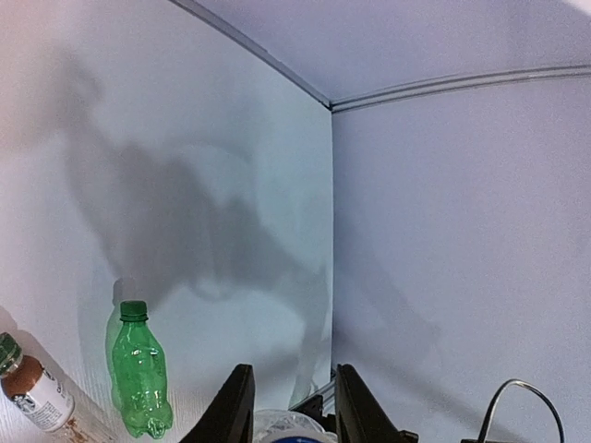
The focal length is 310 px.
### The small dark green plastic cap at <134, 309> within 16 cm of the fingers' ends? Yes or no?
no

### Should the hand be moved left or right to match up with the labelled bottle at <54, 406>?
left

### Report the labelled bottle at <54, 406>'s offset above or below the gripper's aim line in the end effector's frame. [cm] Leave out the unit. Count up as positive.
-14.9

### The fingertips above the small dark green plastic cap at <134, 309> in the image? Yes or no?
no

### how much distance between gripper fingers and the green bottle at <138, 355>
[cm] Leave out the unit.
26.8

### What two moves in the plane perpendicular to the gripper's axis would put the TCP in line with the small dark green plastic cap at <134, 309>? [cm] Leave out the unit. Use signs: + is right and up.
-16.9, -12.5

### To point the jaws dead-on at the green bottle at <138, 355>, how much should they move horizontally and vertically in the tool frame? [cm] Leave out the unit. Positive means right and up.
-16.4, -16.5

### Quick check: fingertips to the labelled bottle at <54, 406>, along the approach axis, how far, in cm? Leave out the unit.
3.8

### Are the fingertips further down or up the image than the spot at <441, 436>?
up

